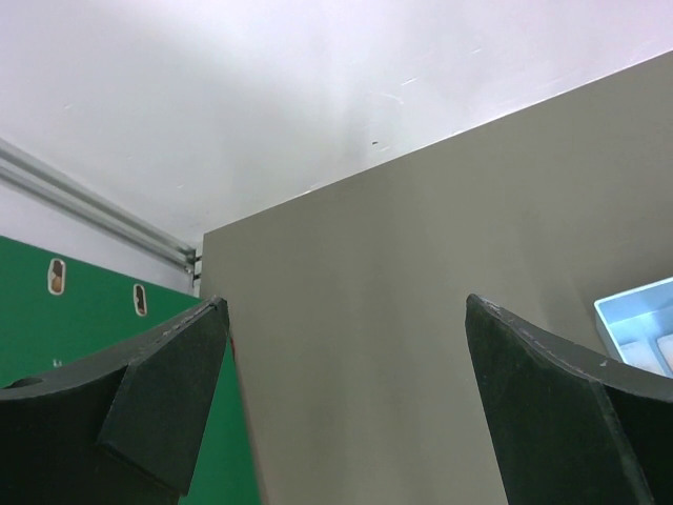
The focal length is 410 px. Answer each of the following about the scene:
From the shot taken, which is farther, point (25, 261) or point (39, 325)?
point (25, 261)

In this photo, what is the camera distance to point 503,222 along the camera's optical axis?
1.351ft

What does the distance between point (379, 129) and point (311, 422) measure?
0.323m

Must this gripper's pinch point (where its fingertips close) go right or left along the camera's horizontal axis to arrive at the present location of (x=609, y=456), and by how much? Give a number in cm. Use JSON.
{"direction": "right", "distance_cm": 4.3}

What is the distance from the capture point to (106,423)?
76 mm

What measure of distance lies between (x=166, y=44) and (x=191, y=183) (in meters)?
0.188

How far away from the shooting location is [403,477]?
1.180 feet

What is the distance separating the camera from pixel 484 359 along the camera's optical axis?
0.421 feet

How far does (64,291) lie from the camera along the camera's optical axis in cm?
35.6

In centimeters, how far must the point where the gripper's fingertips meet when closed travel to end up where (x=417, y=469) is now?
27.6

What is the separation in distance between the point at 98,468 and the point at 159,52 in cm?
37.2

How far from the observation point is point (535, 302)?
0.369m

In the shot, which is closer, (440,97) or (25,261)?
(25,261)

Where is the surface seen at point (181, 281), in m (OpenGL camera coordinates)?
(-0.240, -0.042, -0.612)

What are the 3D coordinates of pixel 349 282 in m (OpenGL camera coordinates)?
(0.009, -0.033, -0.464)

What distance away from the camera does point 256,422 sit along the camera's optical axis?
445 millimetres

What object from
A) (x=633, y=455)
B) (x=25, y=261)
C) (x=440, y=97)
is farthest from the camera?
(x=440, y=97)

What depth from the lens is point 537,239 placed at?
1.282 ft

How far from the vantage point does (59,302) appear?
345mm

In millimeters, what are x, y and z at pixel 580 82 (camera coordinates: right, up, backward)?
(253, 181, -430)

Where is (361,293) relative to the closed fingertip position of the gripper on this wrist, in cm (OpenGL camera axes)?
(2.0, -2.4, -30.2)

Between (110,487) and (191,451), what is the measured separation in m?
0.040

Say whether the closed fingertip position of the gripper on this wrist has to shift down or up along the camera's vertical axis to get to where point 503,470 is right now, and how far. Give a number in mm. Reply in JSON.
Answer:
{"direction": "down", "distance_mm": 41}

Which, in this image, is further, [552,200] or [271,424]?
[271,424]

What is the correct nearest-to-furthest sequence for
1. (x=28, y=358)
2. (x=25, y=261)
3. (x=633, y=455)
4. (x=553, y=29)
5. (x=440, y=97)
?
(x=633, y=455)
(x=28, y=358)
(x=25, y=261)
(x=553, y=29)
(x=440, y=97)

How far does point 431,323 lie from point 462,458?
0.396 ft

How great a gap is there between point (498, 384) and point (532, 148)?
1.250 ft
